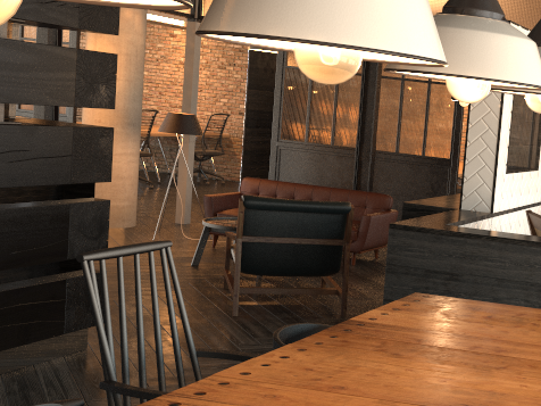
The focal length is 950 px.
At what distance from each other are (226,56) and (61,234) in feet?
36.2

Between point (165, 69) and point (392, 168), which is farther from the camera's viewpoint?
point (165, 69)

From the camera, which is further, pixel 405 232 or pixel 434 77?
pixel 405 232

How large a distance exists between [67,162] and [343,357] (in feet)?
10.1

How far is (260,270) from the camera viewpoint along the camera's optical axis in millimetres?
6907

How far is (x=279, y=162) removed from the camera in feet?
38.5

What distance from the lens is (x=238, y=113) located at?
1626 centimetres

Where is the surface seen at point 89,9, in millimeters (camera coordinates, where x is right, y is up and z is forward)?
(-830, 961, 5508)

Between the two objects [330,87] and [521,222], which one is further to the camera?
[330,87]

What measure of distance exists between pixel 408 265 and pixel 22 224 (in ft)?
5.95

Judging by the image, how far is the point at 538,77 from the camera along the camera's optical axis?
2.00 meters

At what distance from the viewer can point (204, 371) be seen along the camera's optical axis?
215 inches

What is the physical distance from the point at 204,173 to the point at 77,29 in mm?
10047

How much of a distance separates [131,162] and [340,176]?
2.17 m

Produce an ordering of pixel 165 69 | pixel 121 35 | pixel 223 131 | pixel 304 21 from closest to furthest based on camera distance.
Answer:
pixel 304 21 → pixel 121 35 → pixel 223 131 → pixel 165 69

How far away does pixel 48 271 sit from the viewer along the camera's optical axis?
556 centimetres

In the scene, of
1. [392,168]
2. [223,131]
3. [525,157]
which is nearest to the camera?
[525,157]

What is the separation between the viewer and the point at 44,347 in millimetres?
5605

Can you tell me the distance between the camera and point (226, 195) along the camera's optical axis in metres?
9.73

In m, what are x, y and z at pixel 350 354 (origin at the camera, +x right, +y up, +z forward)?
(0.21, -0.42, 2.74)

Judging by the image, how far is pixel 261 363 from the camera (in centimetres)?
264

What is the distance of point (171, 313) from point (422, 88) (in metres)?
8.19

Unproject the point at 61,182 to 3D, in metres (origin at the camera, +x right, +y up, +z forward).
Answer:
(-0.95, 0.10, 5.48)
